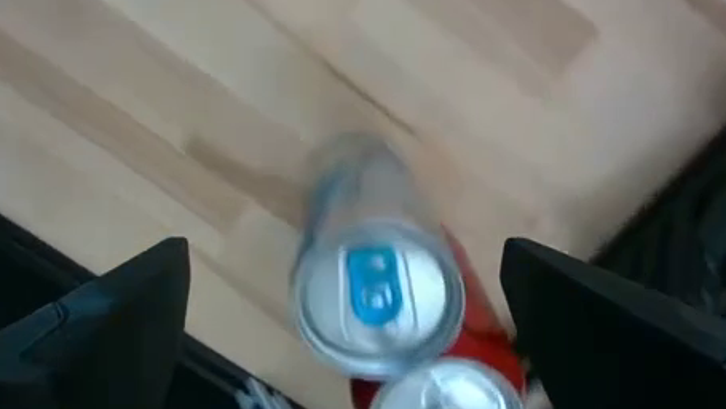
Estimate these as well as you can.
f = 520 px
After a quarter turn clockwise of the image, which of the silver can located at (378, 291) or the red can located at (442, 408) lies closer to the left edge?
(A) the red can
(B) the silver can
A
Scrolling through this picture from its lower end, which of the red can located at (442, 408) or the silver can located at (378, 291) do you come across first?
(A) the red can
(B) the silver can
A
